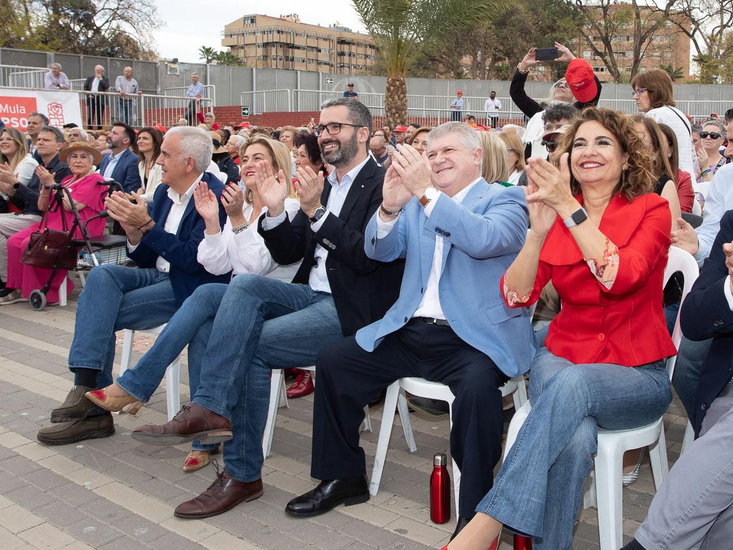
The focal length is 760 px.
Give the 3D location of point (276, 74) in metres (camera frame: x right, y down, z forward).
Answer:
(-2.75, -6.26, 23.89)

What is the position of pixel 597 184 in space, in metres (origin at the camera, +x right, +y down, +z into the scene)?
(0.90, -0.35, 2.86)

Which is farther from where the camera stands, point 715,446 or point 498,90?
point 498,90

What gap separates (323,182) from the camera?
3.68m

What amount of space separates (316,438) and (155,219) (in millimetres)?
1862

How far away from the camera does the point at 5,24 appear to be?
1202 inches

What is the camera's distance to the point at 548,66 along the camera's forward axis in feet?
133

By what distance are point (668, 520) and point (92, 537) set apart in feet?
7.53

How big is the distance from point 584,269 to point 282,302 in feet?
5.52

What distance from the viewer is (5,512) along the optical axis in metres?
3.55

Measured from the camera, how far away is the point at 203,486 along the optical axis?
3702 millimetres

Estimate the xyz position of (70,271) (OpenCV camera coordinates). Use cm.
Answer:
(-289, -5, 800)

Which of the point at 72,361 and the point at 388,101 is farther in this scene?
the point at 388,101

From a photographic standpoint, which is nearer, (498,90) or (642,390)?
(642,390)

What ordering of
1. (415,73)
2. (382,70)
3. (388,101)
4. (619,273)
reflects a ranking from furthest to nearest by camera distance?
(415,73) > (382,70) > (388,101) > (619,273)

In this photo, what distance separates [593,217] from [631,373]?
634mm

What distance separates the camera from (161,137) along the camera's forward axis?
24.1 feet

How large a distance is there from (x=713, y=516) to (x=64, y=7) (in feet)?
121

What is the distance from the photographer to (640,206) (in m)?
2.74

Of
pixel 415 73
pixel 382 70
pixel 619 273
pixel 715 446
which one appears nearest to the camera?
pixel 715 446

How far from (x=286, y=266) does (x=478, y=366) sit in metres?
1.48

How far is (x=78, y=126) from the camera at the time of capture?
13762 millimetres

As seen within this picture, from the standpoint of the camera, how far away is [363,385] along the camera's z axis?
330 centimetres
